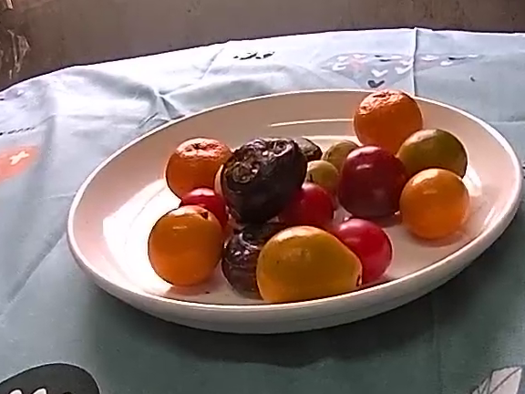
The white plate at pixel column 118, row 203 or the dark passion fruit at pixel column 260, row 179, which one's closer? dark passion fruit
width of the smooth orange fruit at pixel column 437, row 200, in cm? 3.5
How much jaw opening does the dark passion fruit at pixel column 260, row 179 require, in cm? 4.4
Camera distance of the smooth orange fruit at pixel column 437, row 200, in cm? 27.0
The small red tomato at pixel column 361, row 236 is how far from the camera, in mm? 249
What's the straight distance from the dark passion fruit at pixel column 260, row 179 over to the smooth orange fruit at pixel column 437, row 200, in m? 0.086
